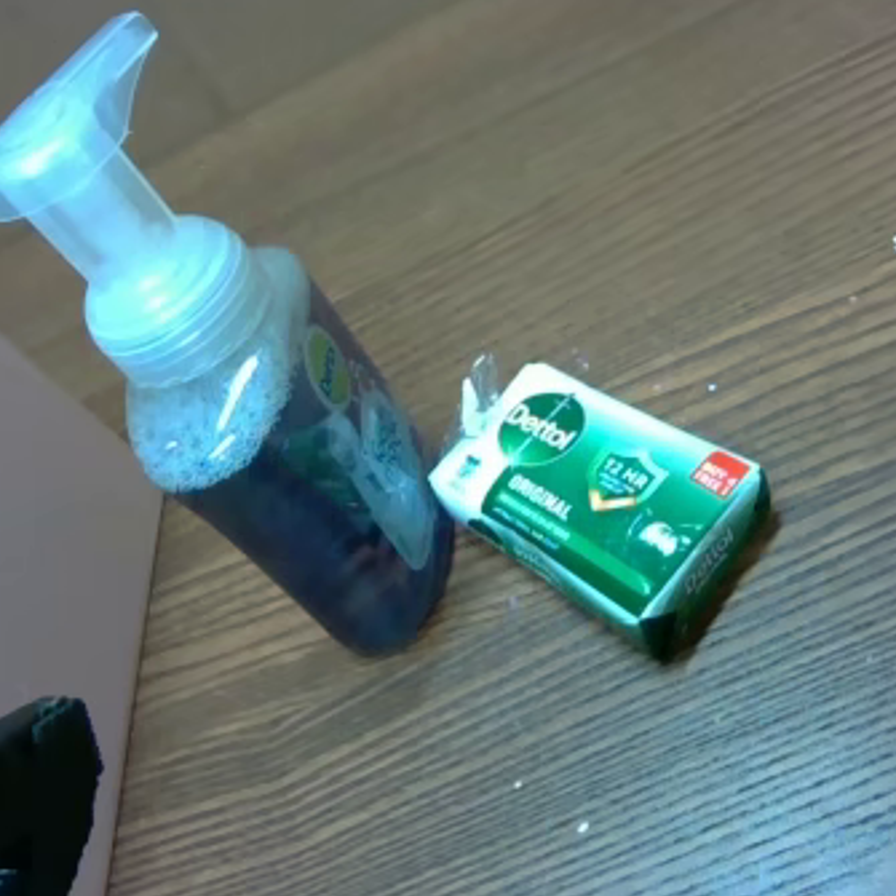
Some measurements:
Side of the green soap bar with respect to the end effector: left or right?
A: left
B: right
Answer: B
How far does the arm still need to advance before the fingertips are even with the green soap bar?
A: 26.3 centimetres
B: 49.5 centimetres
C: 13.9 centimetres
Answer: C
